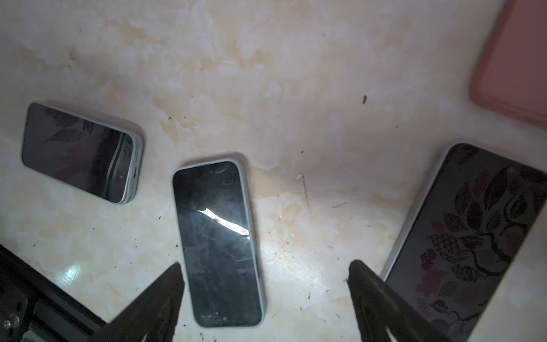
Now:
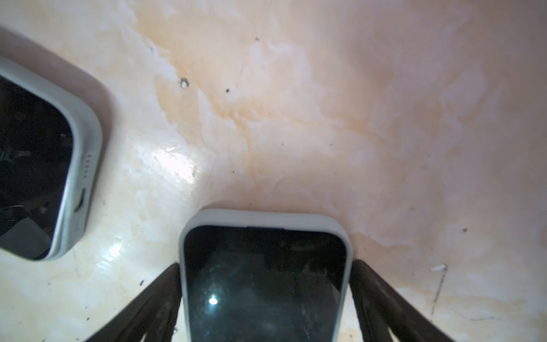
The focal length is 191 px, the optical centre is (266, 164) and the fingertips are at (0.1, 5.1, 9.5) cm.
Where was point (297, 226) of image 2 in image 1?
[214, 161]
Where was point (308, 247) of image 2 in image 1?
[221, 170]
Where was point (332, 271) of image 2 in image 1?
[235, 181]
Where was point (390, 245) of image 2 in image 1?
[269, 169]
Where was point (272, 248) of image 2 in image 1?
[207, 175]
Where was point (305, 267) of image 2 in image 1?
[223, 181]
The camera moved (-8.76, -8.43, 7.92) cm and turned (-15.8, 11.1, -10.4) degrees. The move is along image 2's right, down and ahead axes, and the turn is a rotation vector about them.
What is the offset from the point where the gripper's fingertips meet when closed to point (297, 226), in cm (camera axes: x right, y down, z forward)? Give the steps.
Same point in image 1: (214, 161)
Lens distortion: small
Corrected for the turn = (214, 161) rotated by (15.8, -11.1, 10.4) degrees = (174, 90)
Parallax in y = 90 - 226 = -136 px
Pixels from centre = 90 - 164 = -74 px
Depth = (focal length * move down - pixels from centre * move ahead) / parallax = (191 * (-8.43) - (-74) * 7.92) / (-136) = (-1610.13 - (-586.08)) / (-136) = -1024.05 / (-136) = 7.5 cm
Right of the camera ~ 1.2 cm
Down from the camera ~ 2.2 cm
From the fingertips = (right, down, depth) - fingertips = (1.2, 2.2, 7.5) - (0.1, 5.1, 9.5) = (1.1, -2.9, -2.0) cm
Between the fingers? no
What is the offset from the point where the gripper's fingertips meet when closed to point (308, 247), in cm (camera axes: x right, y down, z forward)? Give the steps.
Same point in image 1: (221, 170)
Lens distortion: small
Corrected for the turn = (221, 170) rotated by (15.8, -11.1, 10.4) degrees = (182, 102)
Parallax in y = 102 - 247 = -145 px
Pixels from centre = 102 - 164 = -62 px
Depth = (focal length * move down - pixels from centre * move ahead) / parallax = (191 * (-8.43) - (-62) * 7.92) / (-145) = (-1610.13 - (-491.04)) / (-145) = -1119.09 / (-145) = 7.7 cm
Right of the camera ~ 1.7 cm
Down from the camera ~ 3.1 cm
From the fingertips = (right, down, depth) - fingertips = (1.7, 3.1, 7.7) - (0.1, 5.1, 9.5) = (1.6, -2.0, -1.8) cm
Between the fingers? no
